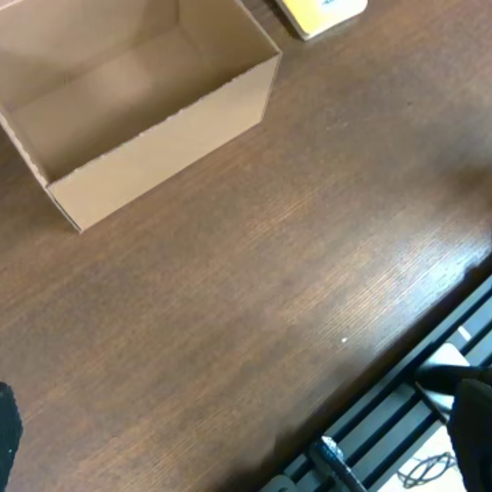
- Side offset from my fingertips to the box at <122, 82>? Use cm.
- Left: 11.0cm.
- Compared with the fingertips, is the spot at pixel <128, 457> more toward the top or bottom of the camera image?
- Bottom.
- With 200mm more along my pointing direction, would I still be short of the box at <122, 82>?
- Yes.
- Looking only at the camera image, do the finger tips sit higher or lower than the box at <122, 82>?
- Lower.
